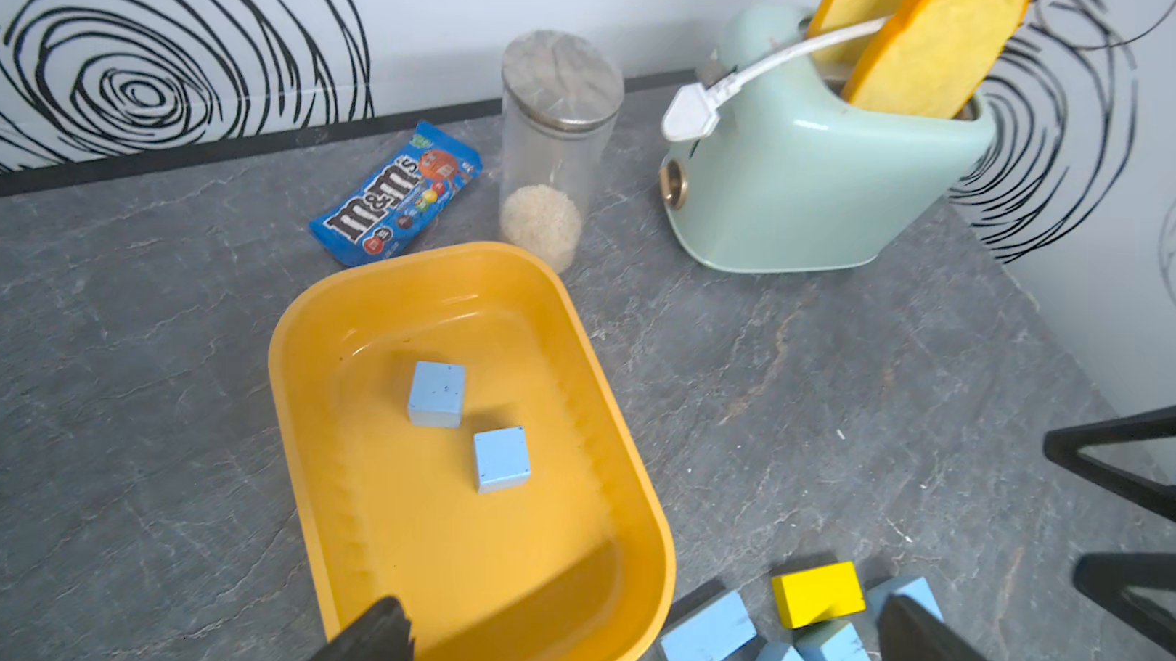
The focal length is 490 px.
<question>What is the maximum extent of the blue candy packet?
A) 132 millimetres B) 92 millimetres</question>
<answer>A</answer>
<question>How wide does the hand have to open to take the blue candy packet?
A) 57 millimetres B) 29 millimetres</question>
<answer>A</answer>
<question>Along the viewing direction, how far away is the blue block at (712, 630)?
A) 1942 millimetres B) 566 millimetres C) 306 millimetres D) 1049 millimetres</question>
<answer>C</answer>
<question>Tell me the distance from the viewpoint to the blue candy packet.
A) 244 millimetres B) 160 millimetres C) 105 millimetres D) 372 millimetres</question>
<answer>D</answer>
